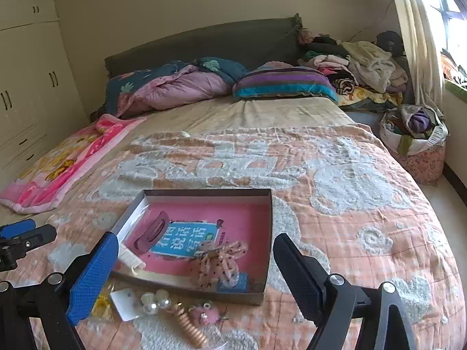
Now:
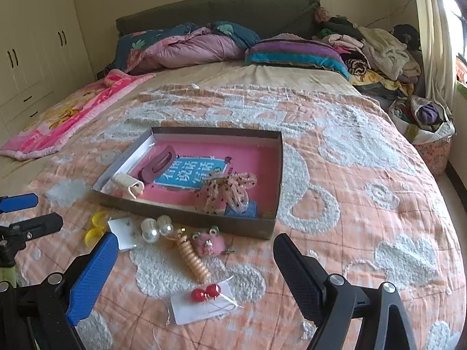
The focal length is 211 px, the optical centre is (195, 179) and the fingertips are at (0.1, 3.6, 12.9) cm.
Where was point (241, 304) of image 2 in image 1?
out of view
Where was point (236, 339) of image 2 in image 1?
out of view
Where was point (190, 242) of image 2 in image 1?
[186, 314]
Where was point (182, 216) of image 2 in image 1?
[178, 290]
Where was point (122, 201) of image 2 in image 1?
[121, 275]
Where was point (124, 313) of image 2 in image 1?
out of view
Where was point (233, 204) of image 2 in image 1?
[224, 279]
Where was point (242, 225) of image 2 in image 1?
[234, 297]
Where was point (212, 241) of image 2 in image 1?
[207, 314]
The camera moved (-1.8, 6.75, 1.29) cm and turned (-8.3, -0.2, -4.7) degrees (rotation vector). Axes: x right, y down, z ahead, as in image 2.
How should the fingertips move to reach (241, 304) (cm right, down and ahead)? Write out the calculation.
Match in image 1: out of view, so can't triangulate
Estimated depth: about 20.3 cm
Right of the camera: about 5.1 cm
Down from the camera: about 14.2 cm
Offset = (right, down, depth) - fingertips = (5.1, 14.2, 20.3) - (0.1, 3.6, 12.9) = (5.0, 10.6, 7.4) cm
Between the fingers? no
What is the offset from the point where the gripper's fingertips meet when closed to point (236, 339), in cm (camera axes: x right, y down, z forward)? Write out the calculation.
Match in image 1: out of view, so can't triangulate
Estimated depth: about 17.2 cm
Right of the camera: about 4.3 cm
Down from the camera: about 16.9 cm
Offset = (right, down, depth) - fingertips = (4.3, 16.9, 17.2) - (0.1, 3.6, 12.9) = (4.2, 13.3, 4.3) cm
Between the fingers? no
